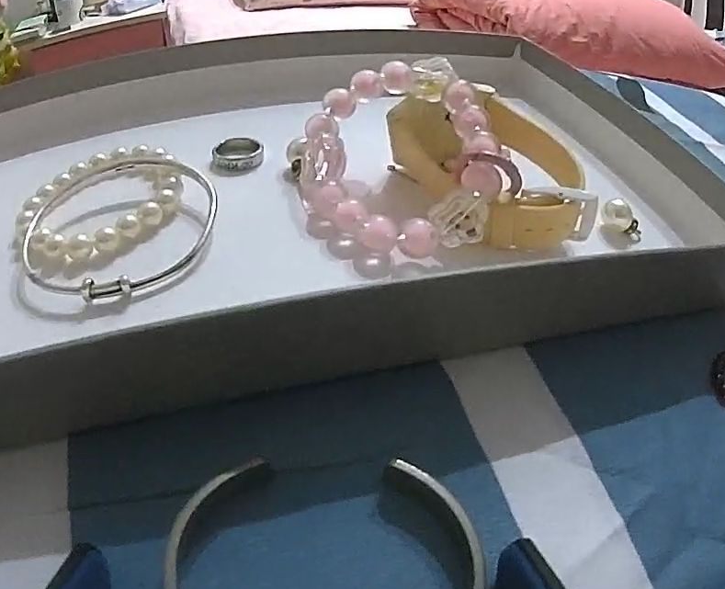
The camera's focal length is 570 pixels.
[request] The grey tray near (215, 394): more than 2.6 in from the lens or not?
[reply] Yes
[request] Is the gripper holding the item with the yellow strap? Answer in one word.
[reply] No
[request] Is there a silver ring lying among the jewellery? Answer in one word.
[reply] Yes
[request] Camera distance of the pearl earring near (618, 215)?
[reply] 8.3 in
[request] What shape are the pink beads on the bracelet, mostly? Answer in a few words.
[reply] Round, like little balls
